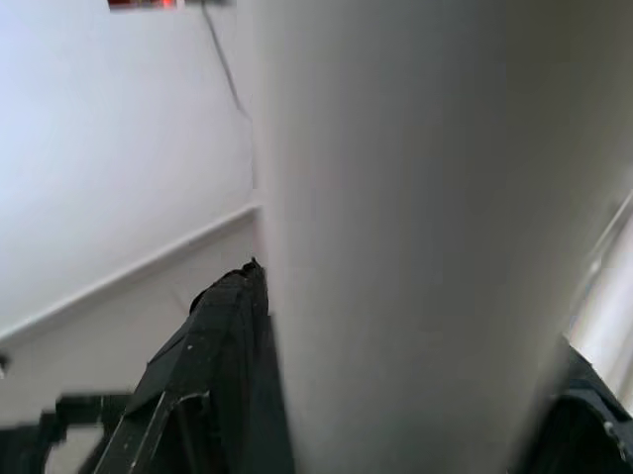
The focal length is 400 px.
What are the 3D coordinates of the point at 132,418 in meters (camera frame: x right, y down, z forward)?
(-0.028, 0.028, 0.061)

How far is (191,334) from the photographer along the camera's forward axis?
73 mm

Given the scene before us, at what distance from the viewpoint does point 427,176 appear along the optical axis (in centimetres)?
5.1

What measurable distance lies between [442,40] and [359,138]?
0.052 feet

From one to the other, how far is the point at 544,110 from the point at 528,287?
0.024 meters

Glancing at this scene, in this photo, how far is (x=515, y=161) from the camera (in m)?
0.051

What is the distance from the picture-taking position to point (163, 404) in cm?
6.0

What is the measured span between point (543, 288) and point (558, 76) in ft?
0.096

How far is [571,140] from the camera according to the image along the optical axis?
0.060 meters

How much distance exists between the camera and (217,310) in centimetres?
7.9

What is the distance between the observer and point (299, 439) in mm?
73

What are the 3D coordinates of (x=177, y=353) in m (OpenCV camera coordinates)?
(-0.024, 0.020, 0.069)

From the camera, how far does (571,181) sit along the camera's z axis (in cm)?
6.0

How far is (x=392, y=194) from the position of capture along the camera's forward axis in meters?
0.053

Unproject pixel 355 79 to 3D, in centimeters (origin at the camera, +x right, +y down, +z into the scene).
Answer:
(0.7, -3.1, 7.7)

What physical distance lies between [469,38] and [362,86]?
0.030 m

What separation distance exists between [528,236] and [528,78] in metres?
0.020

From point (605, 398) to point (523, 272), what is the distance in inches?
1.16
